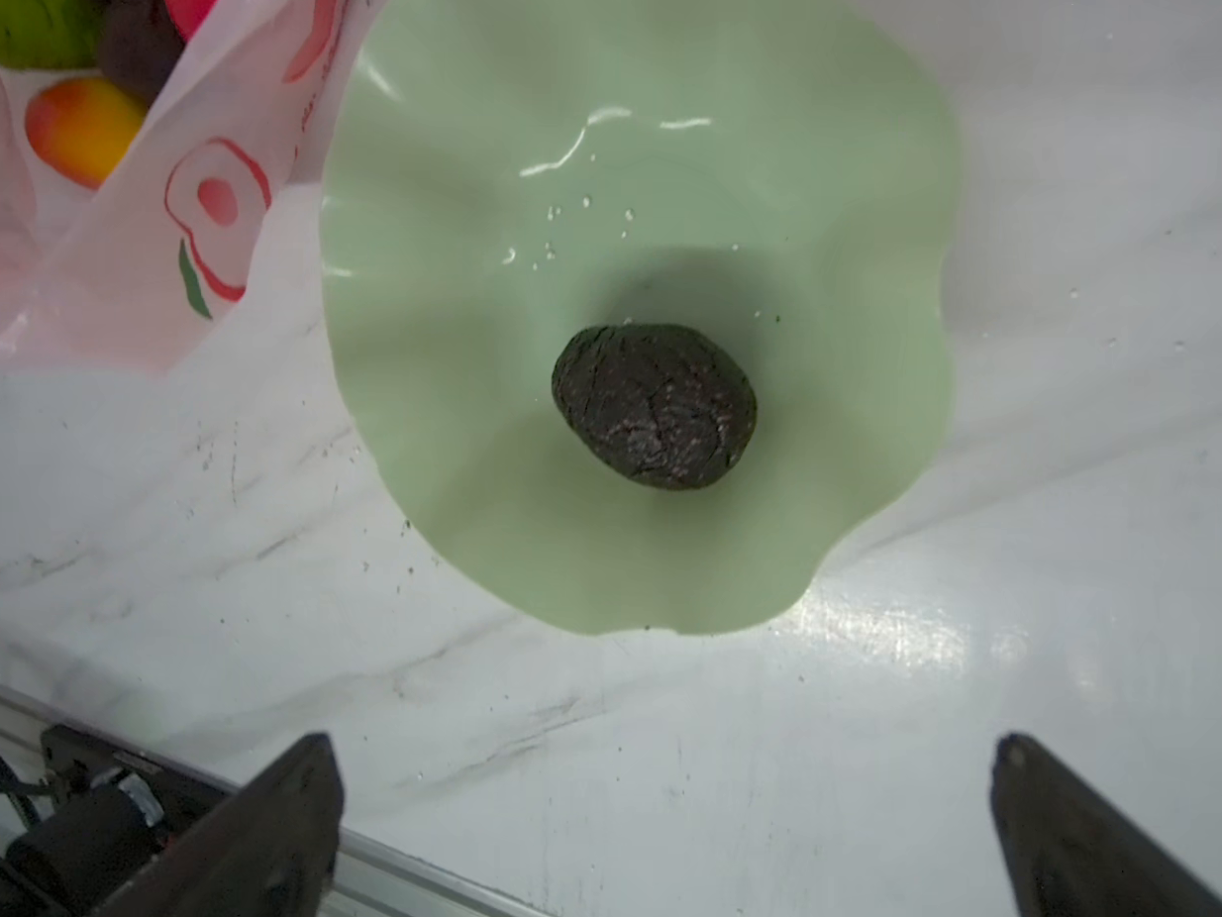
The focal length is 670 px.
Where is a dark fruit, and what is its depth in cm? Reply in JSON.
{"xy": [655, 397], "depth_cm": 22.2}
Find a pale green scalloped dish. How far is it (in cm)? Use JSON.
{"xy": [641, 134], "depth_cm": 26.2}
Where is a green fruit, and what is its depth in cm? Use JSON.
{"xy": [14, 10], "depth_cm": 30.2}
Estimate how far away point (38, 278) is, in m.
0.203
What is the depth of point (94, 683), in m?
0.465
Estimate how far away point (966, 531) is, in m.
0.245
